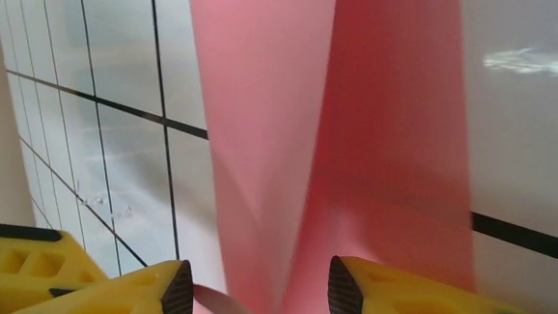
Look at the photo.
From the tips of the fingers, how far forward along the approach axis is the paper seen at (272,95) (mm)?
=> 43
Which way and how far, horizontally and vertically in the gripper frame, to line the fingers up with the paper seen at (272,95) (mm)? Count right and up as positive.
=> (4, 32)
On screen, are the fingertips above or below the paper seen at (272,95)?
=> below
